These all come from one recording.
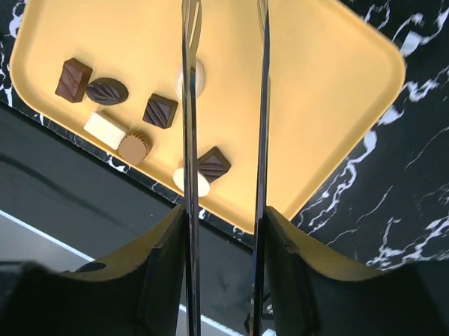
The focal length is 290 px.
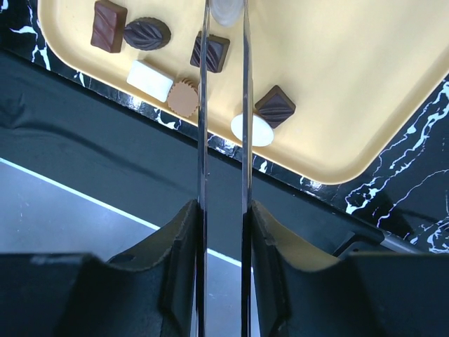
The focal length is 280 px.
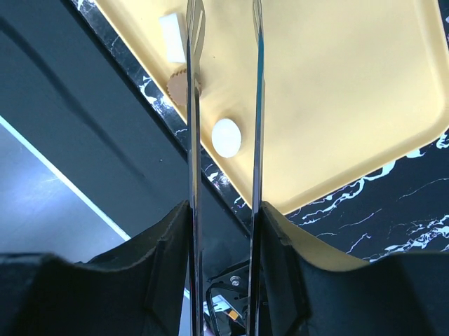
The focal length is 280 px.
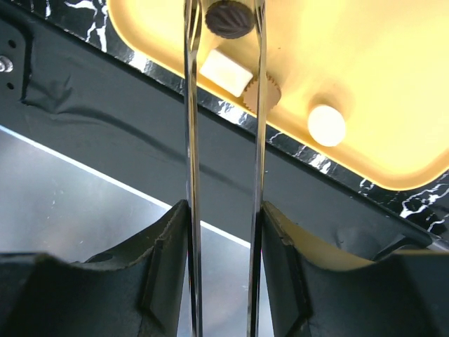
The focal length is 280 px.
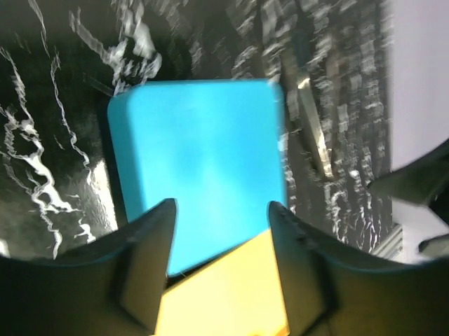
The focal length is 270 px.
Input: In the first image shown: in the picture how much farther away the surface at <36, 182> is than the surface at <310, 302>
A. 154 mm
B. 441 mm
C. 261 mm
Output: C
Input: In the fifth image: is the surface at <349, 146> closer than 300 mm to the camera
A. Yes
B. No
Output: B
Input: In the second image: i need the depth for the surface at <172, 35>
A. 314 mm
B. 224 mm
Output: B
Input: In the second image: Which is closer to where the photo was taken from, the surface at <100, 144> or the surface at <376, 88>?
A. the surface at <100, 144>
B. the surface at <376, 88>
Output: B
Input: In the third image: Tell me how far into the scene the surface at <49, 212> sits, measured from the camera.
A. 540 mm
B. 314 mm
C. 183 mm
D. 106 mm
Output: B
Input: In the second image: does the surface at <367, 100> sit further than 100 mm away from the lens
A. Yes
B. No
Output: A
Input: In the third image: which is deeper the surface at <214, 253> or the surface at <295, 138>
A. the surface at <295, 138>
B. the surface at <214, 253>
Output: B
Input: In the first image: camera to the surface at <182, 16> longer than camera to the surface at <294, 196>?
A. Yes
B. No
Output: B
